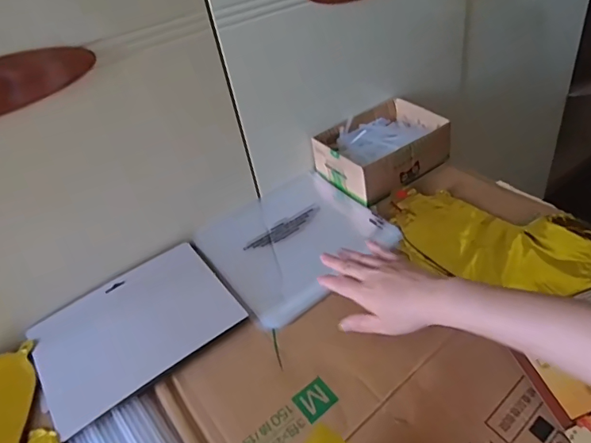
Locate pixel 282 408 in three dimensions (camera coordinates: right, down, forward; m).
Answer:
(-0.009, 0.178, 0.457)

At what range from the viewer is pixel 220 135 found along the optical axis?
2.355ft

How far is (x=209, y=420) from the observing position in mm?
464

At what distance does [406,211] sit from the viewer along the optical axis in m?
0.619

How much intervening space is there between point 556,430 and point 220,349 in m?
0.340

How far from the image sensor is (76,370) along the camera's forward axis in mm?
524

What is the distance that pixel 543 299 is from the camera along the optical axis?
14.56 inches

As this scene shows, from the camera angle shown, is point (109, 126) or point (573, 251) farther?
point (109, 126)

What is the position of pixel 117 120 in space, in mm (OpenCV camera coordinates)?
(-254, -150, 685)

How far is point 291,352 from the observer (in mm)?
500

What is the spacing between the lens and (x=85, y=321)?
572 millimetres

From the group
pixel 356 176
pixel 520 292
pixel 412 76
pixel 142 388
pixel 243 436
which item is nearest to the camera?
pixel 520 292

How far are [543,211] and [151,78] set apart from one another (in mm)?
596

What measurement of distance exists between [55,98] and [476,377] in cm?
63.1

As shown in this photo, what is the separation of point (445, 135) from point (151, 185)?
1.487ft

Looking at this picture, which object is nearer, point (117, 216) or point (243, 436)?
point (243, 436)

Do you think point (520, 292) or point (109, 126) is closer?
point (520, 292)

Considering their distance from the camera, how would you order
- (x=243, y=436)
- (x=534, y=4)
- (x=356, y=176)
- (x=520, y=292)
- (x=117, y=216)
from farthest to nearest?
(x=534, y=4)
(x=117, y=216)
(x=356, y=176)
(x=243, y=436)
(x=520, y=292)

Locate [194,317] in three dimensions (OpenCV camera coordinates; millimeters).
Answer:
(-111, 107, 549)

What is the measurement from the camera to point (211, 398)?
1.578 feet

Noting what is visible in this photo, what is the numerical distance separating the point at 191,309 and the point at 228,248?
0.179 m

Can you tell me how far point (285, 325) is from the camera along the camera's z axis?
526mm

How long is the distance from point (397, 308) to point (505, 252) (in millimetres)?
191
